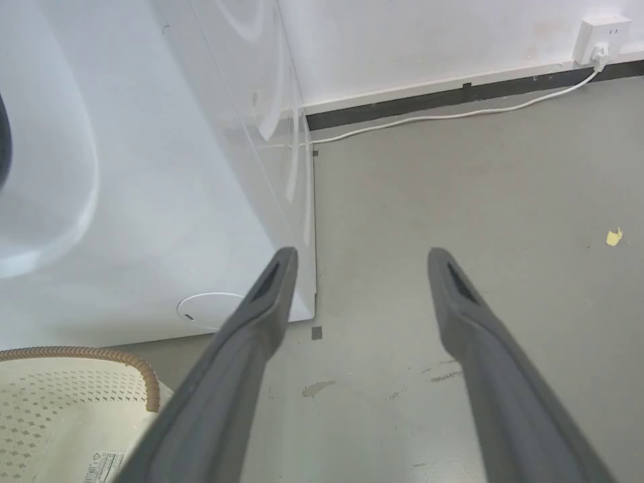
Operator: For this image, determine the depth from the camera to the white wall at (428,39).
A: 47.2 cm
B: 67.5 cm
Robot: B: 67.5 cm
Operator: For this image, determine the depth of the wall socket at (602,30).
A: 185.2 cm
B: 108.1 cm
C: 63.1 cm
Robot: C: 63.1 cm
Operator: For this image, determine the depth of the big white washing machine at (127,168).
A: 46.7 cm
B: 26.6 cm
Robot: B: 26.6 cm
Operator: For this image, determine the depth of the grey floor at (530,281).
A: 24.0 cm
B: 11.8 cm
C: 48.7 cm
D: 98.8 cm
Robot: C: 48.7 cm
